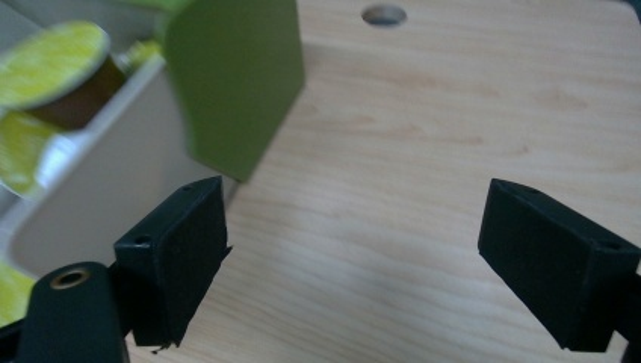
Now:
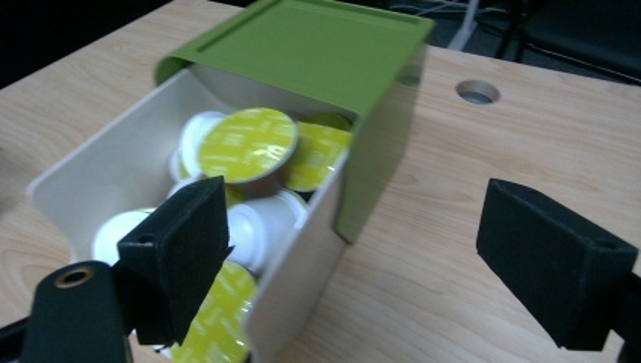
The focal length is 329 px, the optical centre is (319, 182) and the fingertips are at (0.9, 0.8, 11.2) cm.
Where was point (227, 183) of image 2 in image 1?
[28, 111]
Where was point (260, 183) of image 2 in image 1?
[75, 109]
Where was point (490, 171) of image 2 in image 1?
[394, 92]
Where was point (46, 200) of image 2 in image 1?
out of view
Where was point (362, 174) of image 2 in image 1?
[215, 92]
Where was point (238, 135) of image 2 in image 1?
[38, 55]
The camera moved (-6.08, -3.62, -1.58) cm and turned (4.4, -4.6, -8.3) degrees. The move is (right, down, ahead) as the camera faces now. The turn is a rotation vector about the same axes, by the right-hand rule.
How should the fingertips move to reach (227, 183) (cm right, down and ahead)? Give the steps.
In image 1: (28, 111)
Lens distortion: small
Without the rotation = (28, 111) rotated by (-4.4, 4.6, 8.3) degrees = (87, 105)
Shift in x = 87 - 227 = -140 px
Pixels from centre = 87 - 319 = -232 px
Depth = (focal length * move right - pixels from centre * move ahead) / shift = (329 * (-6.08) - (-232) * (-1.58)) / (-140) = (-2000.32 - 366.56) / (-140) = -2366.88 / (-140) = 16.9 cm
Right of the camera = (x - centre x) * depth / focal length = (227 - 319) * 16.9 / 329 = -4.7 cm
Down from the camera = (y - centre y) * depth / focal length = (183 - 182) * 16.9 / 329 = 0.1 cm
From the fingertips = (right, down, depth) - fingertips = (-4.7, 0.1, 16.9) - (0.9, 0.8, 11.2) = (-5.6, -0.7, 5.7) cm
Between the fingers? no
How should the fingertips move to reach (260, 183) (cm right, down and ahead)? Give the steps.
In image 1: (75, 109)
Lens distortion: small
Without the rotation = (75, 109) rotated by (-4.4, 4.6, 8.3) degrees = (127, 108)
Shift in x = 127 - 260 = -133 px
Pixels from centre = 127 - 319 = -192 px
Depth = (focal length * move right - pixels from centre * move ahead) / shift = (329 * (-6.08) - (-192) * (-1.58)) / (-133) = (-2000.32 - 303.36) / (-133) = -2303.68 / (-133) = 17.3 cm
Right of the camera = (x - centre x) * depth / focal length = (260 - 319) * 17.3 / 329 = -3.1 cm
Down from the camera = (y - centre y) * depth / focal length = (183 - 182) * 17.3 / 329 = 0.1 cm
From the fingertips = (right, down, depth) - fingertips = (-3.1, 0.1, 17.3) - (0.9, 0.8, 11.2) = (-4.0, -0.7, 6.1) cm
Between the fingers? no
